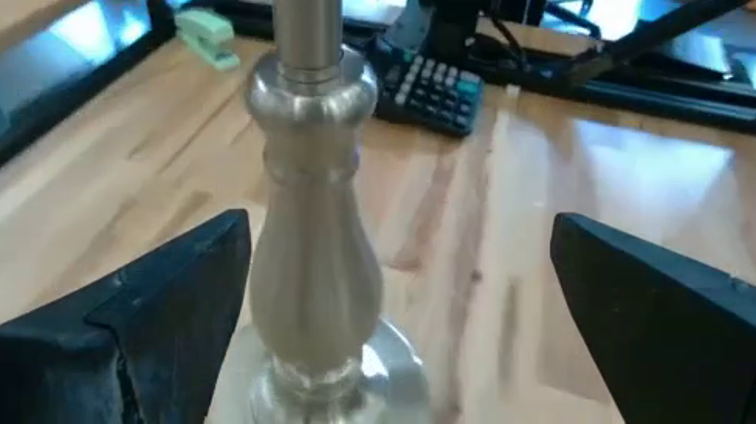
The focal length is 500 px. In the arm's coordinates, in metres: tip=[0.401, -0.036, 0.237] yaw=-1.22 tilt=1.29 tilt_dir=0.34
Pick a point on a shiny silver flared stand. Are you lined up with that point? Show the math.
Shiny silver flared stand: pixel (282, 387)
Spot straight below the gripper: below the picture
Error right in the picture ~ -0.038 m
Error up in the picture ~ 0.084 m
Picture right, in the arm's axes = (cos(yaw), sin(yaw)) = (cos(-1.22), sin(-1.22)) = (0.344, -0.939)
Picture up, in the arm's axes = (-sin(yaw), cos(yaw)) = (0.939, 0.344)
Move = error right * picture right + error up * picture up = -0.038 * (0.344, -0.939) + 0.084 * (0.939, 0.344) = (0.066, 0.065) m
New position = tip + move = (0.401, -0.036) + (0.066, 0.065) = (0.467, 0.029) m
Distance to move = sqrt(0.066**2 + 0.065**2) = 0.093 m
Lined up (within 0.02 m)? 0.093 >= 0.02, so no
